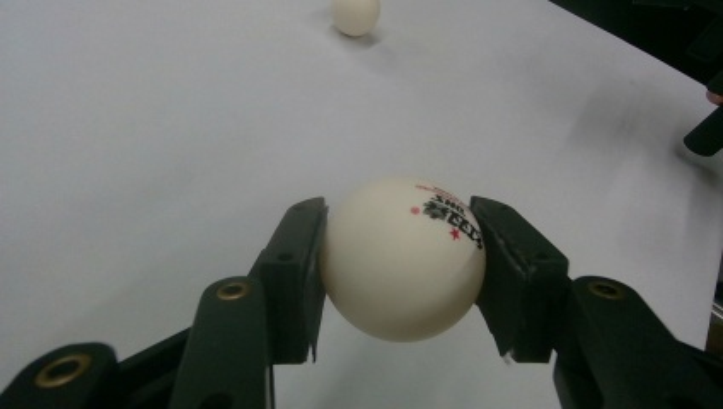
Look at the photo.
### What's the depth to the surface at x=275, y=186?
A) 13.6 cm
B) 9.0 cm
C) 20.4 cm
C

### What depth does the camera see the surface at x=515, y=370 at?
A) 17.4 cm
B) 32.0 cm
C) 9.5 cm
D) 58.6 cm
A

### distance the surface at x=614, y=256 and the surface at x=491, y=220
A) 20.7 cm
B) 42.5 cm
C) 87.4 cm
A

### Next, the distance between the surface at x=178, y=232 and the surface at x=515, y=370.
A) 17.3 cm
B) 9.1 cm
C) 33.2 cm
A

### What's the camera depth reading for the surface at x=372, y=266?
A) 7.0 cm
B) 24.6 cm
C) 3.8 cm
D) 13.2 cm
A

